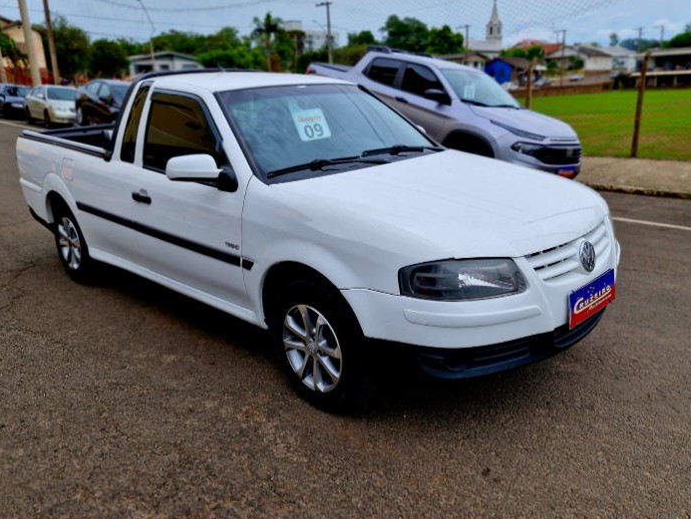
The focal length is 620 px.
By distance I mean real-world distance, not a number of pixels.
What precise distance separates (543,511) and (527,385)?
1.09 meters

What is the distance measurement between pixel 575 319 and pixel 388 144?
1.73 meters

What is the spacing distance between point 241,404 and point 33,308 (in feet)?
7.62

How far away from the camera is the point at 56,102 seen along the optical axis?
18.8 metres

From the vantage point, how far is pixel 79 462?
285cm

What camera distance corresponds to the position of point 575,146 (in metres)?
8.36

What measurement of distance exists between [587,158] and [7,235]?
34.2 ft

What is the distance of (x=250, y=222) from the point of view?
3.33 meters

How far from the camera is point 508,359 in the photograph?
2870 mm

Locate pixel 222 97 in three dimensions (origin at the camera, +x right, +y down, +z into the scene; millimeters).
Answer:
(-749, -992, 3780)

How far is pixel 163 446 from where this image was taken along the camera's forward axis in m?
2.97

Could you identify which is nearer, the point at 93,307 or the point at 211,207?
the point at 211,207

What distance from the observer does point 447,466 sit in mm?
2822

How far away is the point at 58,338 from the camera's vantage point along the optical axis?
420cm

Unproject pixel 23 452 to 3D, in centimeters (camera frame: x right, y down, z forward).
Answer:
(-151, 91, 292)

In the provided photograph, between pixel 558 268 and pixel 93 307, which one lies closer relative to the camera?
pixel 558 268

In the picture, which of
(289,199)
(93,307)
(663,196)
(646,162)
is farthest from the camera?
(646,162)

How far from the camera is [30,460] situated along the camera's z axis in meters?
2.86

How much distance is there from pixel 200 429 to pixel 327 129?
1.96 m

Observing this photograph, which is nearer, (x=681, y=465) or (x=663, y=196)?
(x=681, y=465)

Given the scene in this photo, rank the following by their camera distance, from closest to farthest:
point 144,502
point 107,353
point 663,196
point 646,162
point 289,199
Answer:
1. point 144,502
2. point 289,199
3. point 107,353
4. point 663,196
5. point 646,162

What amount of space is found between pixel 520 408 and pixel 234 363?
5.59 feet

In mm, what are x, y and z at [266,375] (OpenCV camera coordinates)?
(-466, 683, 3687)
